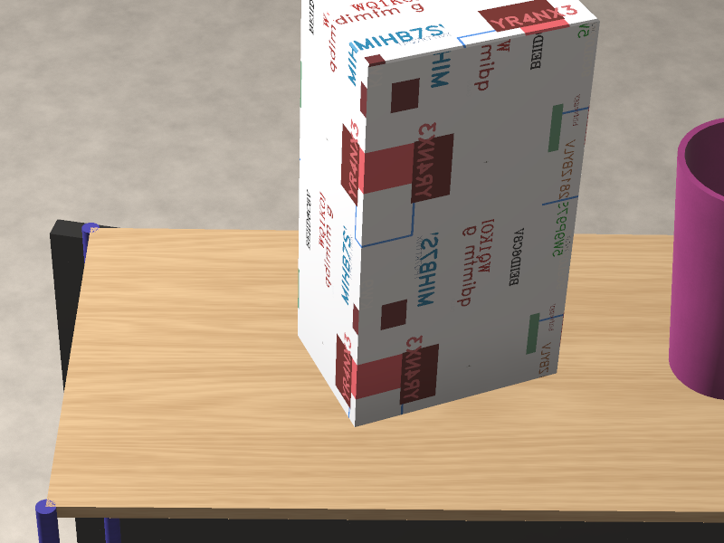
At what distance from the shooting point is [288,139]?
2993 millimetres

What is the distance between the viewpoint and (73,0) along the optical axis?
3323 mm

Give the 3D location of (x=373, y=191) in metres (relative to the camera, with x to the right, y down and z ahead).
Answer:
(0.004, -0.031, 0.723)

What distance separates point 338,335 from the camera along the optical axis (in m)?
0.789

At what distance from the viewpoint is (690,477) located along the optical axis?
0.779 metres

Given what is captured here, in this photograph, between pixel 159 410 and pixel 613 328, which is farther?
pixel 613 328

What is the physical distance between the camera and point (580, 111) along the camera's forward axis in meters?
0.742

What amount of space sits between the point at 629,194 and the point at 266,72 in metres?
0.660

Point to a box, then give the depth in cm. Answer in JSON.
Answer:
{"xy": [438, 194], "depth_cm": 73.7}

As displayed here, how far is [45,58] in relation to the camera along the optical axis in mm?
3166

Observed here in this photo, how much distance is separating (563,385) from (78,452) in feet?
0.695

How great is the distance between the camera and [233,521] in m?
1.656

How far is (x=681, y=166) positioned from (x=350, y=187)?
0.139 metres

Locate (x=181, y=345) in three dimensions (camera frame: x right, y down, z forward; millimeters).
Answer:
(-80, 33, 836)

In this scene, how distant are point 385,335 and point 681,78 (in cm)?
248.9

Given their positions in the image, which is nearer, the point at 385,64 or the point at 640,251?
the point at 385,64

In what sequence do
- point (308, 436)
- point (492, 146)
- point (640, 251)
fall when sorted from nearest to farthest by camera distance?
1. point (492, 146)
2. point (308, 436)
3. point (640, 251)

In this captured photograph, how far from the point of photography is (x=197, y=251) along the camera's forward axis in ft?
2.924
